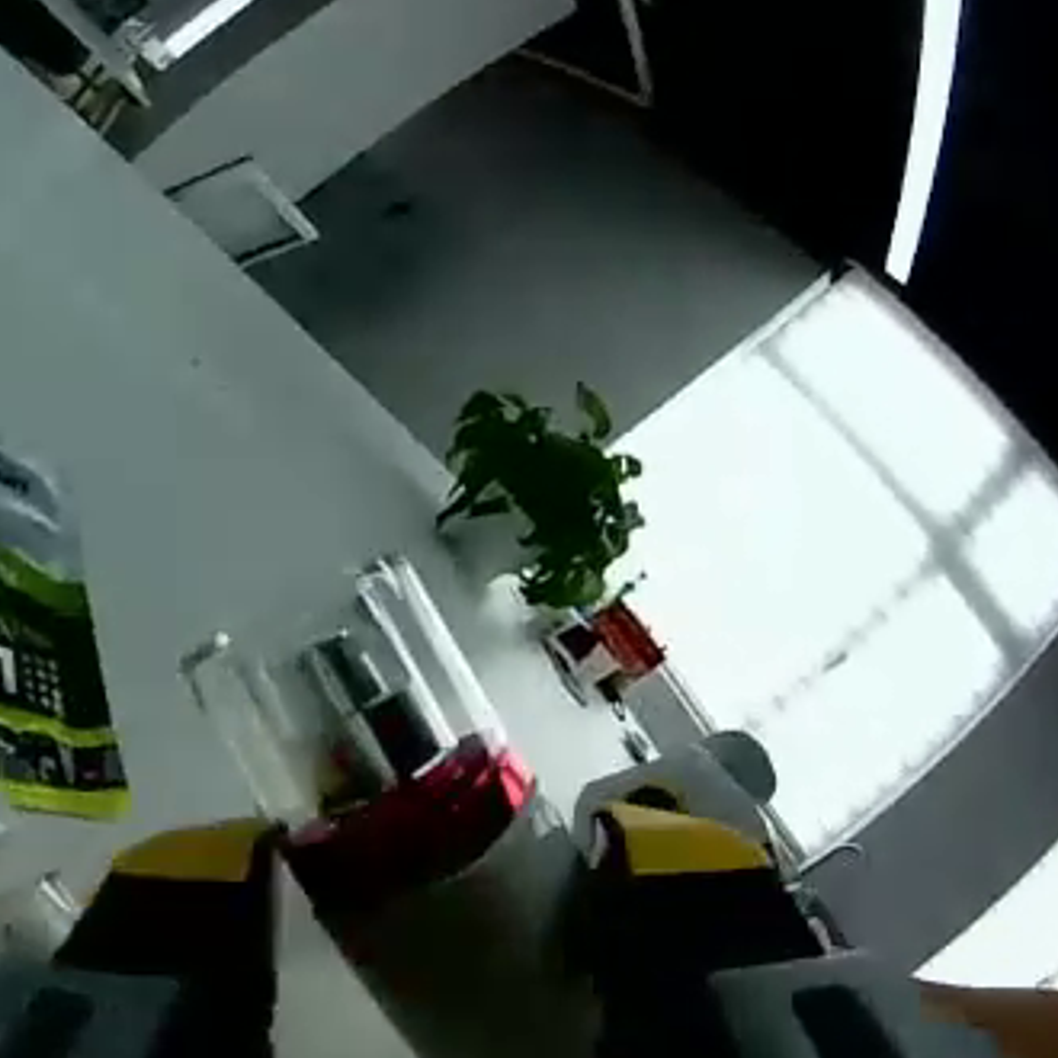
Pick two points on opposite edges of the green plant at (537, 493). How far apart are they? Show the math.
Real span ≈ 32.6 cm
Opposite edges: (533, 404), (544, 603)
Span in the image = √((544 - 533)² + (603 - 404)²) = 199 px
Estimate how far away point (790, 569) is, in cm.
228.1
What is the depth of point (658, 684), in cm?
231.9
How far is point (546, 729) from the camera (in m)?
0.782
